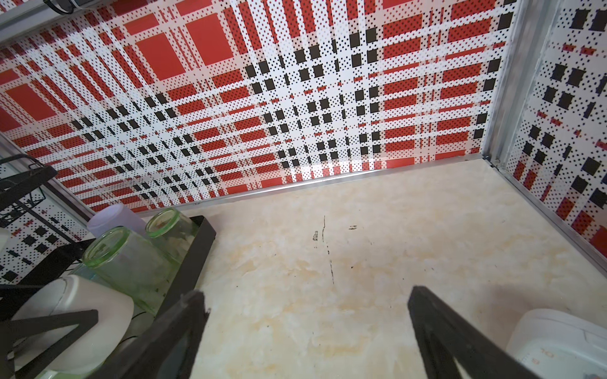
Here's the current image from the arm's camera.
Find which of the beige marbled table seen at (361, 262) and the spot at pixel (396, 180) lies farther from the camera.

The spot at pixel (396, 180).

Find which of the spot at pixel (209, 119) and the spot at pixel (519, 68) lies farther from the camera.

The spot at pixel (209, 119).

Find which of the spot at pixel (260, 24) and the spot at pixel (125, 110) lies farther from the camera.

The spot at pixel (125, 110).

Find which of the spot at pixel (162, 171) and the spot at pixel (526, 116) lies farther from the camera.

The spot at pixel (162, 171).

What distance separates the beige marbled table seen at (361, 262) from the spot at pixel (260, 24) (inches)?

17.9 inches.

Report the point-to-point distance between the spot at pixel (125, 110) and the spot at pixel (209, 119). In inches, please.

8.0 inches.

